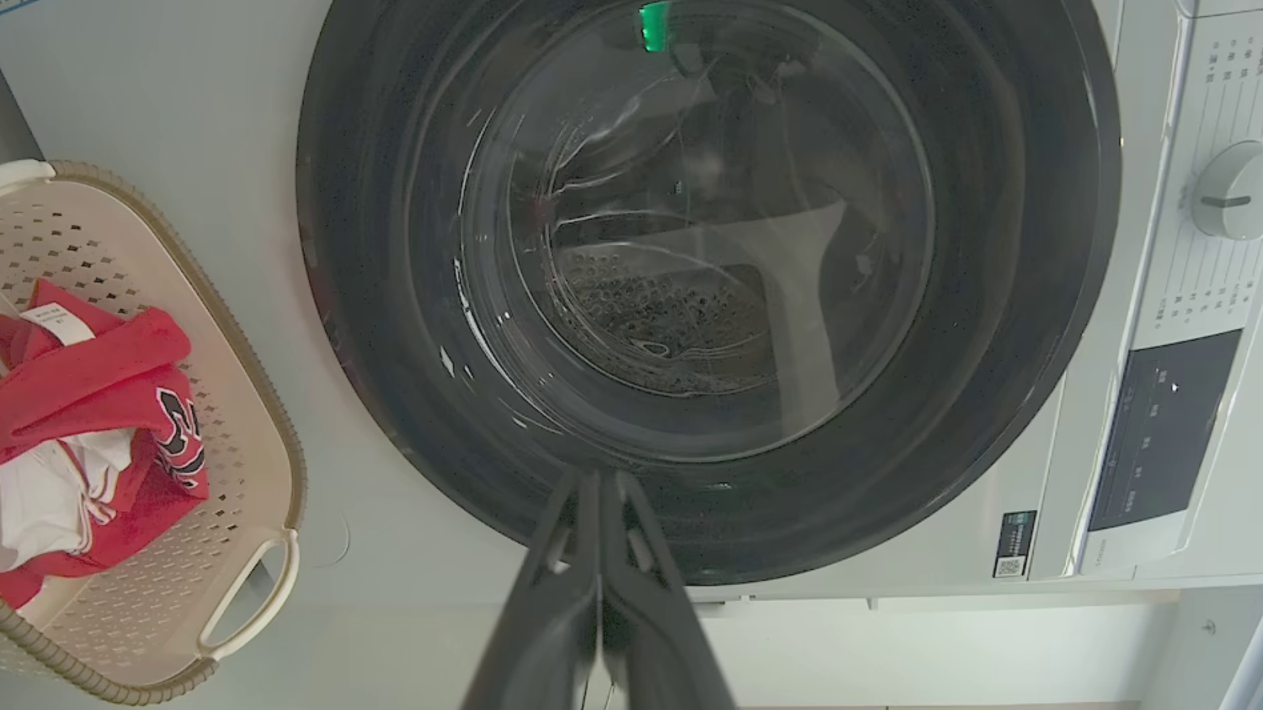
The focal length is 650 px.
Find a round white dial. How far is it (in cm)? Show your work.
Pixel: (1247, 188)
Opposite edges: (1231, 239), (1260, 142)
Size in pixels = √((1260 - 1231)² + (239 - 142)²) = 101 px
Real size ≈ 6.0 cm
Distance from the camera = focal length × real size / size in pixels = 650 × 6.0 / 101 = 38.6 cm
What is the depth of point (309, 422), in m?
0.49
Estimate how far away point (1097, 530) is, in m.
0.53
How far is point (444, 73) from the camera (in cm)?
36.0
